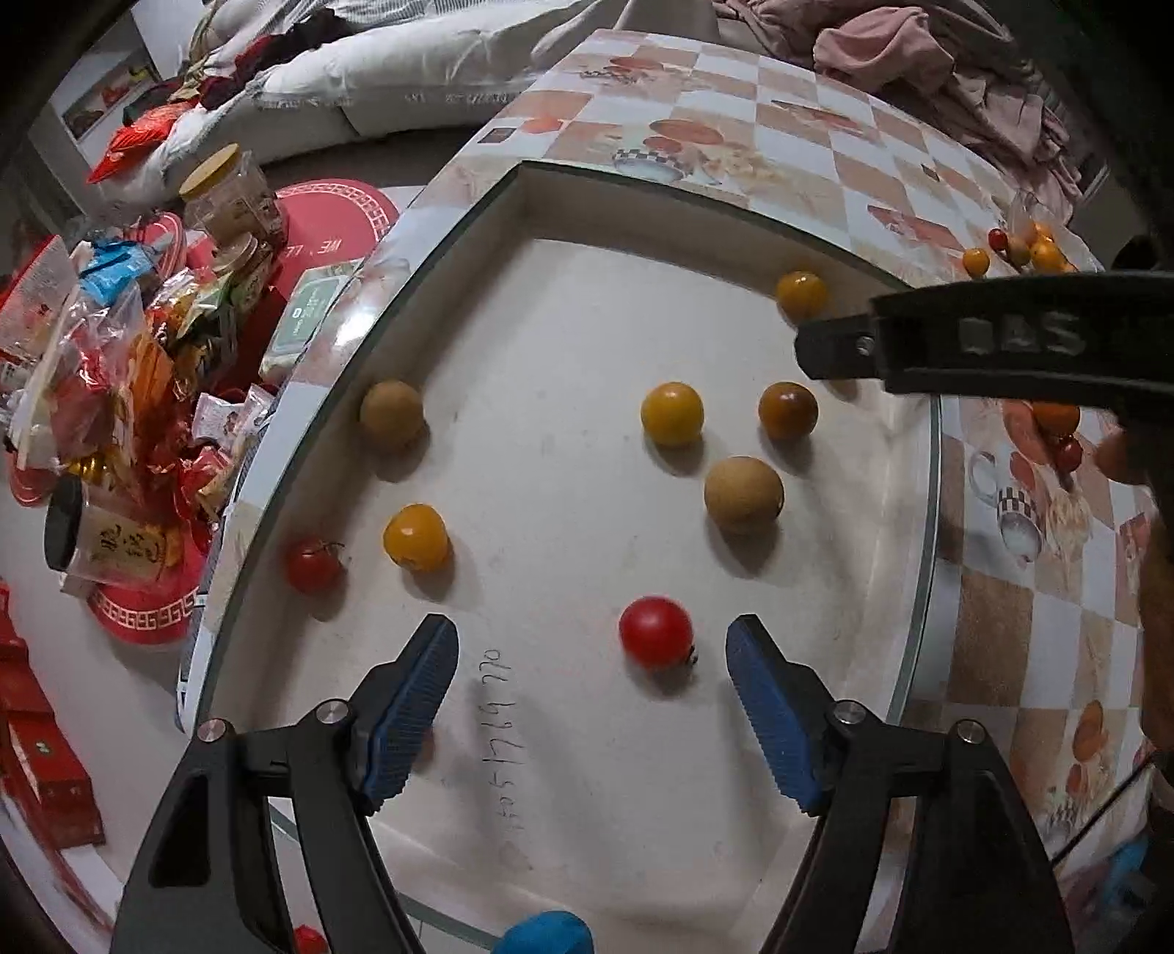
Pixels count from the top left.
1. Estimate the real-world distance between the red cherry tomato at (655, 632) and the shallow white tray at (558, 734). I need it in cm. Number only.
5
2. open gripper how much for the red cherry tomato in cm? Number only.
2
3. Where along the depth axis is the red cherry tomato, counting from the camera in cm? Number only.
13
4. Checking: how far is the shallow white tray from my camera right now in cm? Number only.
13
